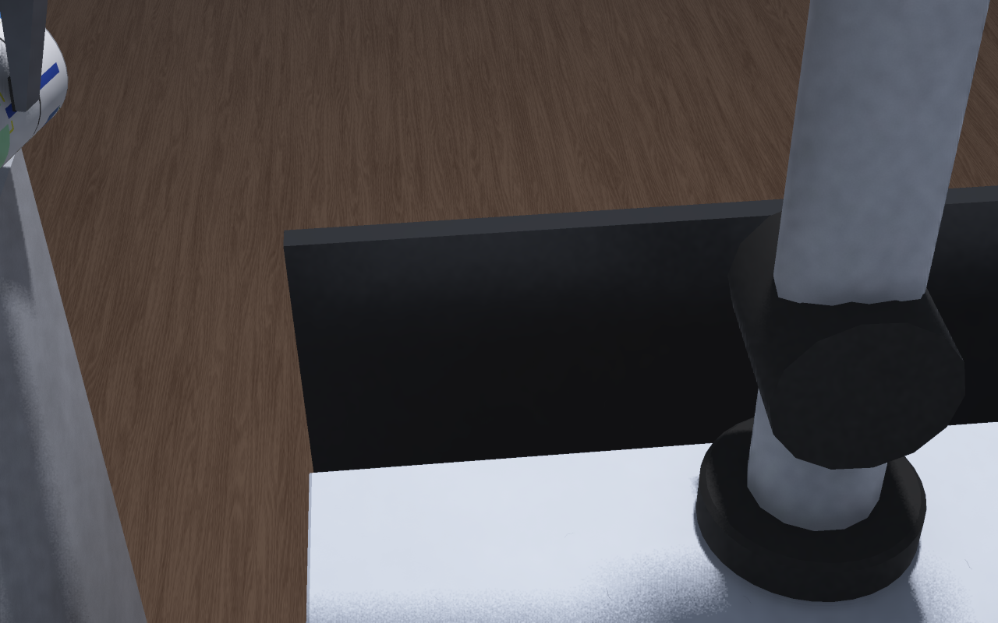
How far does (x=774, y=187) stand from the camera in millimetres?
2554

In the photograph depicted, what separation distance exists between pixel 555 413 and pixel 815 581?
31.5 centimetres

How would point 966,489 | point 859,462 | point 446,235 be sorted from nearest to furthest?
point 859,462 → point 966,489 → point 446,235

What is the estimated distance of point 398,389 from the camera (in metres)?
1.065

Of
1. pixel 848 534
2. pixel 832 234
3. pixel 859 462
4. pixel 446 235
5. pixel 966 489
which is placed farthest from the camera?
pixel 446 235

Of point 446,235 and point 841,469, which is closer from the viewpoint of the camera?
point 841,469

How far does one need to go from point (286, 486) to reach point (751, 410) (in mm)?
1001

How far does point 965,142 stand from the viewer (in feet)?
8.764

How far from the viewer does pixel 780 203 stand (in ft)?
3.302

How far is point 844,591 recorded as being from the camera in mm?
836

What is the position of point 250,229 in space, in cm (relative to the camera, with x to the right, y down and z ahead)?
(-44.6, -14.8, 246.6)

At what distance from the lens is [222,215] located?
2503 millimetres

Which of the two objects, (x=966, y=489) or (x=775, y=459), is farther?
(x=966, y=489)

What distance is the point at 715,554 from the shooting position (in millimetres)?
871

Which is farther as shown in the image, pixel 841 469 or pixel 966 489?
pixel 966 489

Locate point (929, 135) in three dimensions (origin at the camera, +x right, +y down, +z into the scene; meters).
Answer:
(0.212, -0.086, 0.674)

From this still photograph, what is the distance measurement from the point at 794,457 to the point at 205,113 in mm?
2180

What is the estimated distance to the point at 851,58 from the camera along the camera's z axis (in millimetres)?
656

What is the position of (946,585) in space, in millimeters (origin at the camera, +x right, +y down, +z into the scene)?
(279, 171, 855)

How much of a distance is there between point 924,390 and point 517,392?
0.392 metres

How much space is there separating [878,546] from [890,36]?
33.7cm

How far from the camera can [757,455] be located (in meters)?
0.849

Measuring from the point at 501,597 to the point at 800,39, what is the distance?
2.394 meters
